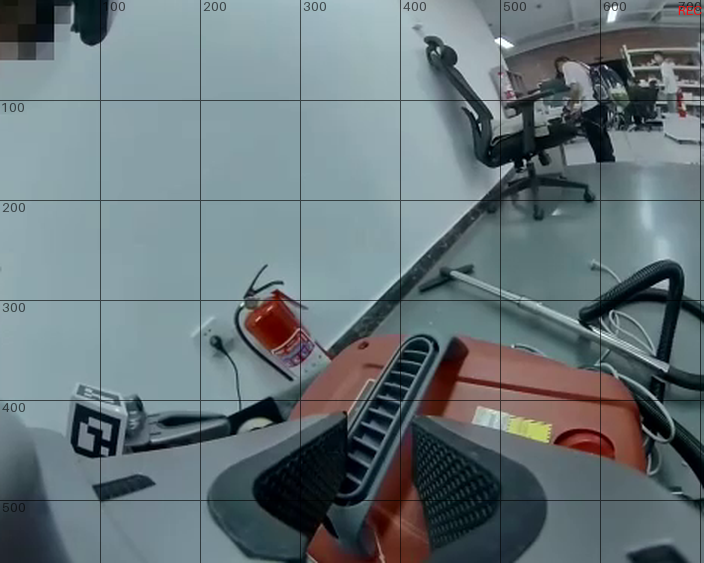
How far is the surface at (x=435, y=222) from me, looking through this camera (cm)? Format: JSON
{"estimate_cm": 111.8}
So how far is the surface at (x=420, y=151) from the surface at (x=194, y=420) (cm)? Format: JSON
{"estimate_cm": 126.7}
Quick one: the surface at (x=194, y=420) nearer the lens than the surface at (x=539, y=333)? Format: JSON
{"estimate": true}
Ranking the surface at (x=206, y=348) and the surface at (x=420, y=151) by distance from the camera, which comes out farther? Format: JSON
{"estimate": "surface at (x=420, y=151)"}
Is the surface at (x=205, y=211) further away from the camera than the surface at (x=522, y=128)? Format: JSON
{"estimate": false}
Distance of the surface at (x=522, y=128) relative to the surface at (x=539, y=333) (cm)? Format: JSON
{"estimate_cm": 102.8}
